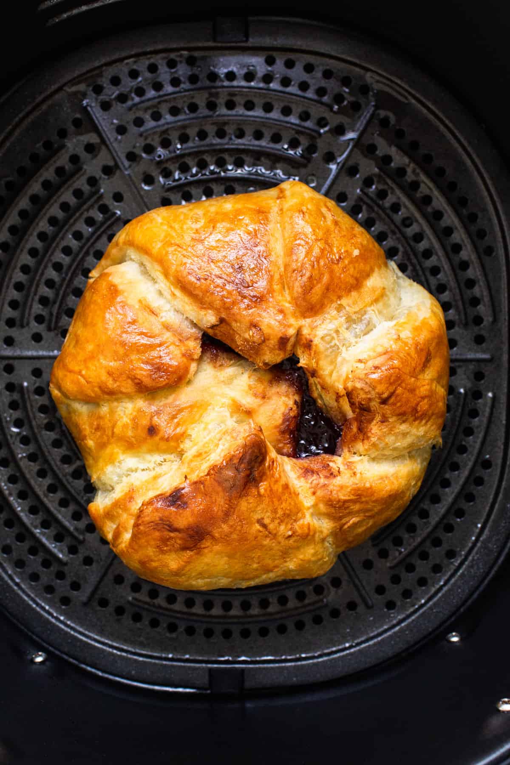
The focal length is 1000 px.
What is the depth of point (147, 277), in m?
0.369
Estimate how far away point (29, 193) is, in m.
0.435
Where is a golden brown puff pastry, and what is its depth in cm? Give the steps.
Position in the image: (240, 411)
Edges: (167, 582), (329, 199)
Apparent size = √((329 − 167)² + (582 − 199)²) = 416 px
Real size ≈ 15.0 cm
Depth = focal length × real size ÷ apparent size = 1000 × 15.0 ÷ 416 = 36.1 cm
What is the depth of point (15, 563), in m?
0.435
